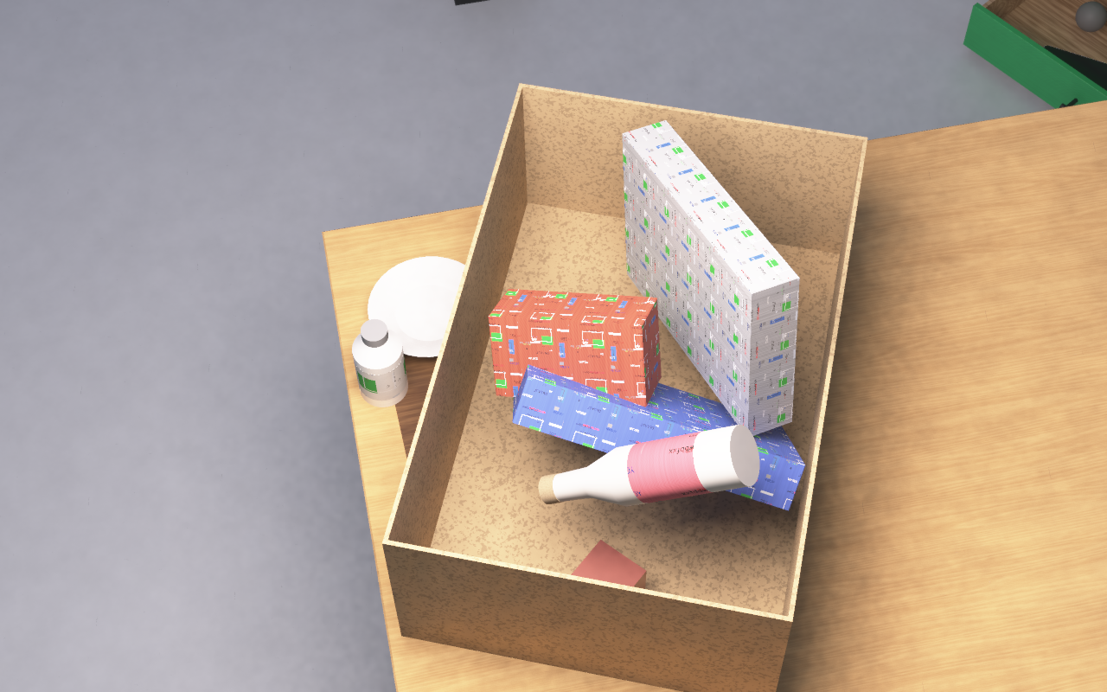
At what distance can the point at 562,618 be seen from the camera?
5.851ft

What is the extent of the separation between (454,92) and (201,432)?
2.707 ft

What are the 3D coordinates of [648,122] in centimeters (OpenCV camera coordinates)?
(10.9, -25.7, 204.6)

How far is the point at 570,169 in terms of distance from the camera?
215.0 cm

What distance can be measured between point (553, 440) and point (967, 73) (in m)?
1.619

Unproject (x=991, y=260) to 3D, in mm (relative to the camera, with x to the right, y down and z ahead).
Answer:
(533, -104, 2169)

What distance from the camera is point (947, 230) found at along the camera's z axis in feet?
7.200

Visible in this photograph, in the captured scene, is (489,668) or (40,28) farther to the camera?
(40,28)

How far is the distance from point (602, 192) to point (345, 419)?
0.910m

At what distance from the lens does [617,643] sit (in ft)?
5.919

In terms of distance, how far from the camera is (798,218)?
2.133m

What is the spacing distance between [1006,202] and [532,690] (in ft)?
2.845

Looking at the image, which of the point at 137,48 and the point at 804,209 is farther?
the point at 137,48

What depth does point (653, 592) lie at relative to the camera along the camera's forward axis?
169.4 cm

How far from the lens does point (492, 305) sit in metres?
2.097

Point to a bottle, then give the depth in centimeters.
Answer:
[380, 364], 199.5 centimeters

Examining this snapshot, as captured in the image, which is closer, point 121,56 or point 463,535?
point 463,535

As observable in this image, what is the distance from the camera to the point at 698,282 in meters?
1.841
